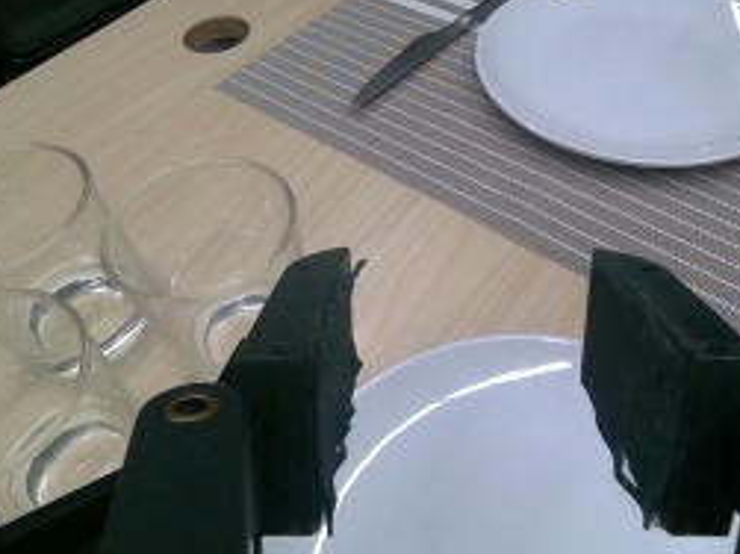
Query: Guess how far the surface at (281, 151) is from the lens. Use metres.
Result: 0.394m
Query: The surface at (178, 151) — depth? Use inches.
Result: 15.9in
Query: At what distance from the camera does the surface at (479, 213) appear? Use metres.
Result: 0.347m
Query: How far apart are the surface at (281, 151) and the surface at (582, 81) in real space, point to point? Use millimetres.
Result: 196mm
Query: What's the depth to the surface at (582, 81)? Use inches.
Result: 15.7in
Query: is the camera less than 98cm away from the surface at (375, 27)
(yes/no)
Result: yes
